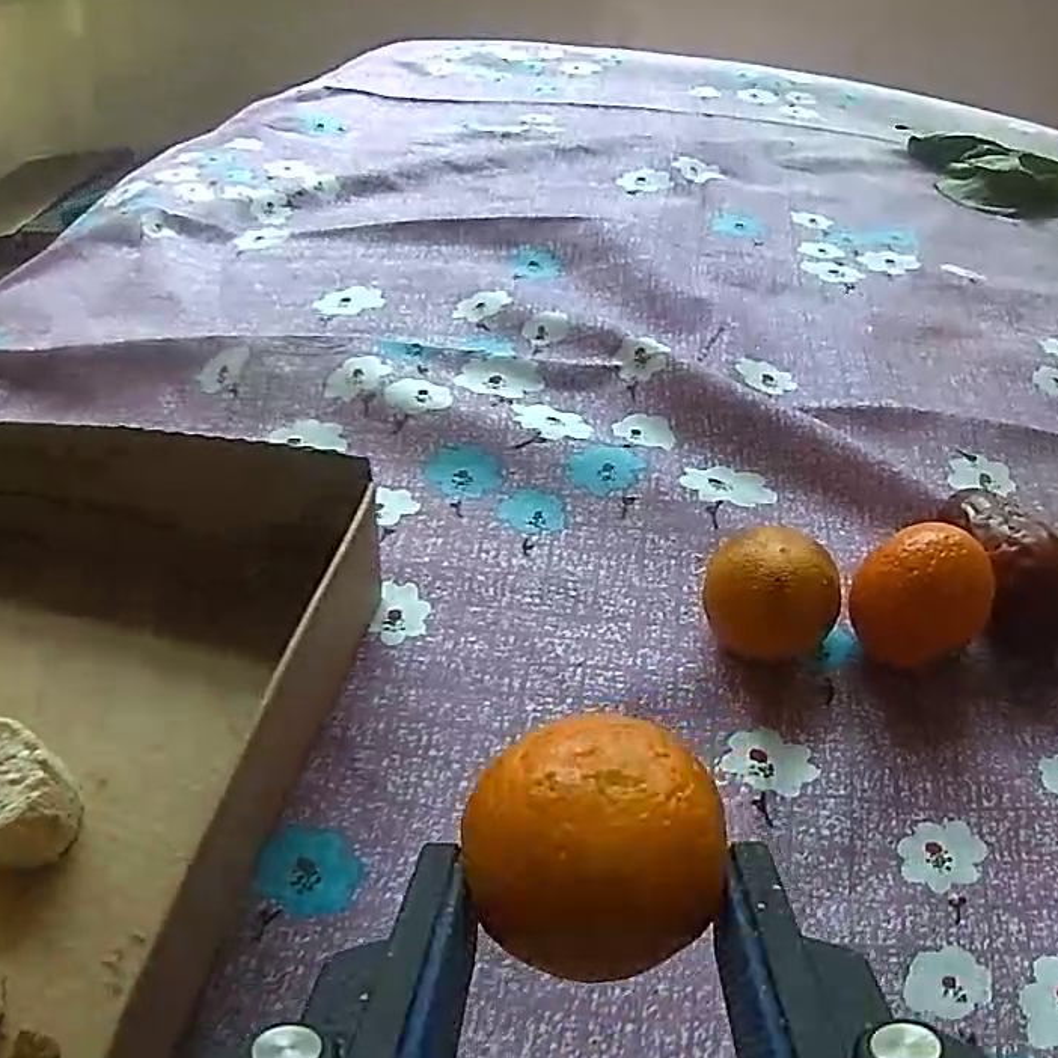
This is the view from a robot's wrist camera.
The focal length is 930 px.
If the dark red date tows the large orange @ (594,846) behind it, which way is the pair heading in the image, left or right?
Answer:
right
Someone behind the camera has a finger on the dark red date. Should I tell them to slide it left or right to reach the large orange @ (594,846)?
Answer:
left
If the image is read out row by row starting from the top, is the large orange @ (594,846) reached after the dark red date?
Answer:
yes
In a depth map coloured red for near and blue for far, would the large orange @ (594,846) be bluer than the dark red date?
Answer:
no
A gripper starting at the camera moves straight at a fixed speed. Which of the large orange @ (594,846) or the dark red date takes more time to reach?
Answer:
the dark red date
